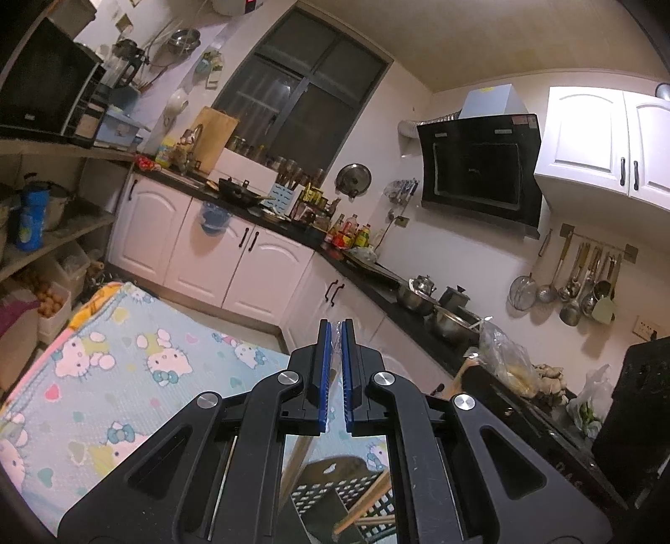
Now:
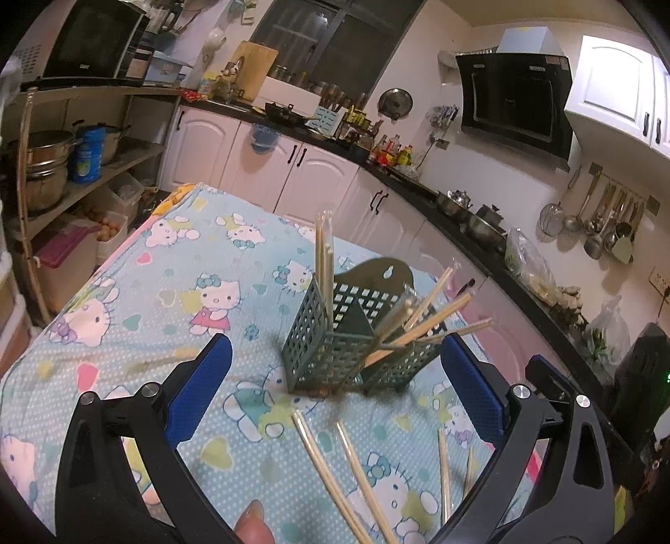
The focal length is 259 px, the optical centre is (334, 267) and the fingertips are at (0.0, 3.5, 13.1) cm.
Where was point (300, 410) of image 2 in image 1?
out of view
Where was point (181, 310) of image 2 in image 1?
[93, 471]
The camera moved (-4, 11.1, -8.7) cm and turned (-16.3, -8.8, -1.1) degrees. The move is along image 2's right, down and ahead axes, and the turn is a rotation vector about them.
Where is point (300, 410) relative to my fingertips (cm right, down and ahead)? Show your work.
Same point in image 1: out of view, so can't triangulate
Estimated depth: about 25.1 cm
Right of the camera: about -3.7 cm
Down from the camera: about 15.8 cm
Offset = (right, down, depth) - fingertips = (-3.7, 15.8, 25.1) - (0.0, 3.5, 13.1) = (-3.7, 12.3, 12.0) cm
Is that point where the fingertips would close? no
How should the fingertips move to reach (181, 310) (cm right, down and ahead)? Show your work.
Same point in image 1: (93, 471)
Lens distortion: too large to triangulate
Estimated depth: about 28.3 cm
Right of the camera: about -19.3 cm
Down from the camera: about 5.4 cm
Offset = (right, down, depth) - fingertips = (-19.3, 5.4, 28.3) - (0.0, 3.5, 13.1) = (-19.3, 1.9, 15.2) cm
Is that point where the fingertips would close? no
